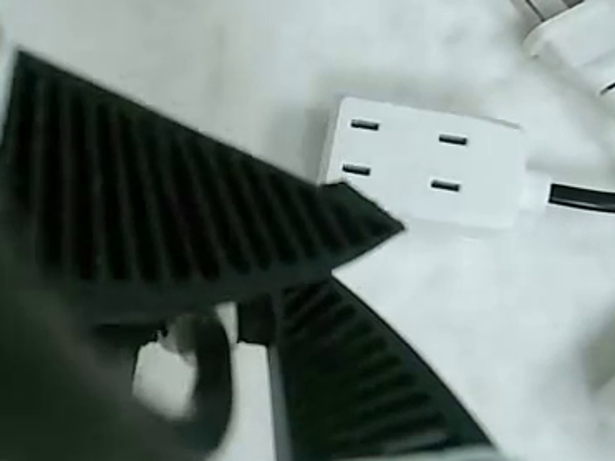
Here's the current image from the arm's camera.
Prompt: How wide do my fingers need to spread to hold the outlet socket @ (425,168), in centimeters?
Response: I'd say 2.8 cm.

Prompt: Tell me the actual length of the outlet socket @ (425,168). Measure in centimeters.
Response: I'd say 4.9 cm.

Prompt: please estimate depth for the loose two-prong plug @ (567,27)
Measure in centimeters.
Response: That's 20.5 cm.

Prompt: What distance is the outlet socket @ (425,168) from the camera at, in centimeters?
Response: Somewhere near 18.3 cm.

